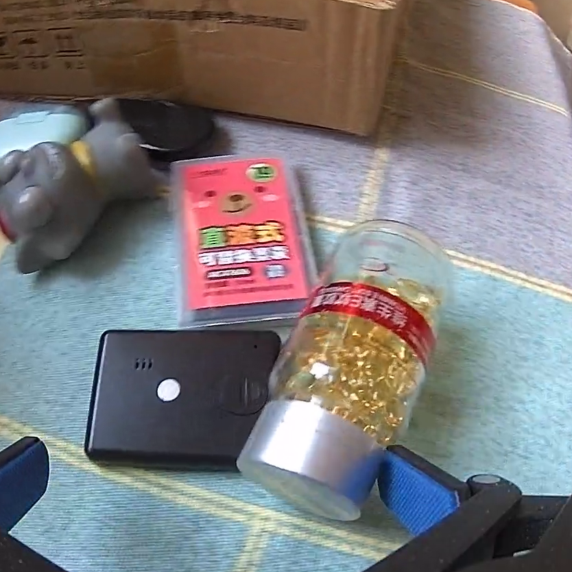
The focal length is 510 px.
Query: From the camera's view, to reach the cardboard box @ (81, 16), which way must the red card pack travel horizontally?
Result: left
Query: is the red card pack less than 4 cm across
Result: nope
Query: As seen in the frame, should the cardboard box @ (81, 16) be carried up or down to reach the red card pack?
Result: down
